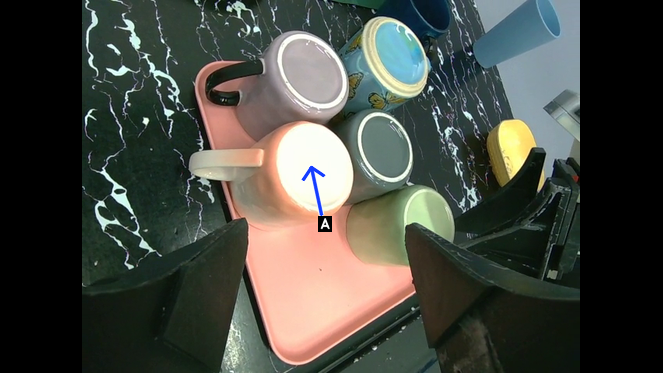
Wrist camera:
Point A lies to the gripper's left.
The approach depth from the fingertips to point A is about 85 mm.
